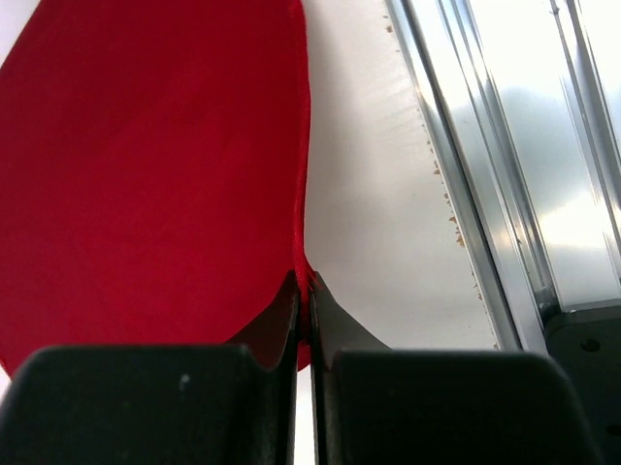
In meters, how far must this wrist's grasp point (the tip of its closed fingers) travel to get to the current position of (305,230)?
0.05

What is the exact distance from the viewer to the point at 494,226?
6.11 inches

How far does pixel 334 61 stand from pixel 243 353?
0.15 metres

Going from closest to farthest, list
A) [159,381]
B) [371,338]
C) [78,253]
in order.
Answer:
[159,381] → [371,338] → [78,253]

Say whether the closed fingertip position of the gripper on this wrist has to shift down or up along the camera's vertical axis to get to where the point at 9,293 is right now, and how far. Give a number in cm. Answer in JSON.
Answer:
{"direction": "down", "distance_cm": 3.2}

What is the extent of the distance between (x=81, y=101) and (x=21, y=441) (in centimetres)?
24.5

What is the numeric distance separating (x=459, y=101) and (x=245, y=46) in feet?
0.32

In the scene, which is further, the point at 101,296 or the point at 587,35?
the point at 101,296

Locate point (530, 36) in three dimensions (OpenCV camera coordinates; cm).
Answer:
(7.6, -6.9, 13.0)

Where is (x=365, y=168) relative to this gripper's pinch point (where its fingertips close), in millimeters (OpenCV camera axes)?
(27, -48, 21)

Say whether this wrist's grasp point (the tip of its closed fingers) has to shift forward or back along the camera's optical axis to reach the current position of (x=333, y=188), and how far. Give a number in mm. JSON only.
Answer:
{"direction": "forward", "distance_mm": 30}

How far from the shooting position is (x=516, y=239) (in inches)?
6.03

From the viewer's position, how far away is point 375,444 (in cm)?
2.9

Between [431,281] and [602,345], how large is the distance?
2.76 inches

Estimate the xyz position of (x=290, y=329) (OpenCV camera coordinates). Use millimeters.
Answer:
(-5, 23, 91)

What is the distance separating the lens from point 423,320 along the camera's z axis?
182 millimetres

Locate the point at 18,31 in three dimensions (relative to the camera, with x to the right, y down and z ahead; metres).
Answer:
(-0.176, -0.122, 0.227)

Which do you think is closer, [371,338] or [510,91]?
[371,338]

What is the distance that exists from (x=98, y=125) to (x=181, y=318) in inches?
5.04

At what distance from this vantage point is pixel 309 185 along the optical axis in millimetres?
184

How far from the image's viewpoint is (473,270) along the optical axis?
0.17 meters

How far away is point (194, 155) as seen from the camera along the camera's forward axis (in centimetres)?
20.3

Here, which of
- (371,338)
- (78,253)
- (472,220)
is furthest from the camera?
(78,253)

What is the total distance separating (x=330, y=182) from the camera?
179 mm

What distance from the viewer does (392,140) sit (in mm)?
161

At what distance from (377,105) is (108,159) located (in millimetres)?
167

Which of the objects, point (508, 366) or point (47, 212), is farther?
point (47, 212)
